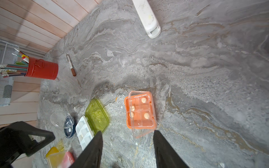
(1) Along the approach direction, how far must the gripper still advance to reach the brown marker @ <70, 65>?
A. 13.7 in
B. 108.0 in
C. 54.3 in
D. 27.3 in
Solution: A
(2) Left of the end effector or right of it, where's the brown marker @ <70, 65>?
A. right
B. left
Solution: B
